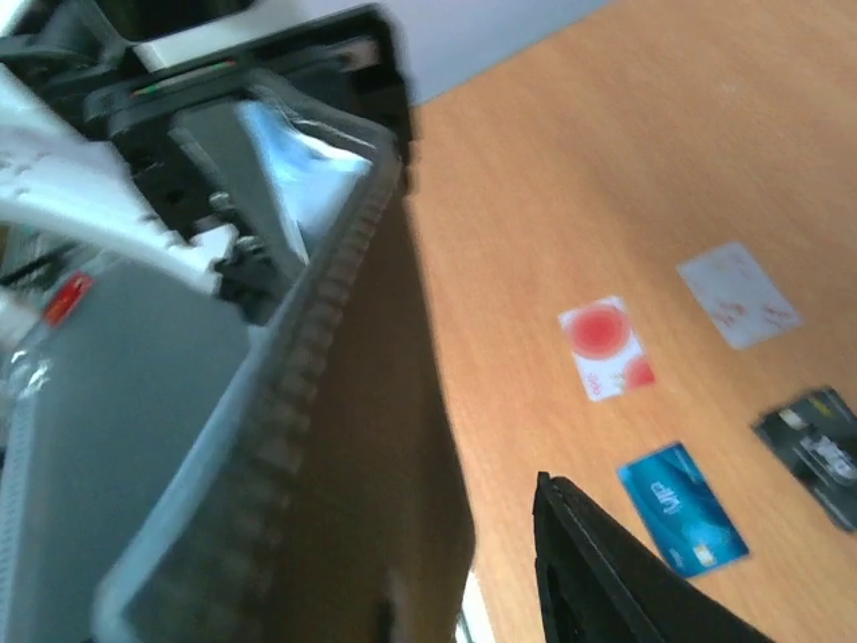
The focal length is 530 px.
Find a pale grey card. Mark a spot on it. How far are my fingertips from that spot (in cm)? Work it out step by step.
Where the fingertips would meet: at (428, 504), depth ≈ 9.5 cm
Pale grey card: at (737, 295), depth ≈ 42.5 cm
Ahead = object depth − fingertip depth = 42.5 − 9.5 = 33.0 cm
Right of the fingertips ≈ 25.3 cm
Down from the fingertips ≈ -5.2 cm
Distance = √(ahead² + right² + down²) = √(33.0² + 25.3² + (-5.2)²) = 41.9 cm
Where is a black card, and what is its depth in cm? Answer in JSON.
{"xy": [817, 449], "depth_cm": 36.0}
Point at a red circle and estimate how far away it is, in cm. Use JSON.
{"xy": [604, 350], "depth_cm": 44.7}
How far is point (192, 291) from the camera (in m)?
0.67
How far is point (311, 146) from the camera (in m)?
0.15
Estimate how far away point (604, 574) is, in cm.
6.3
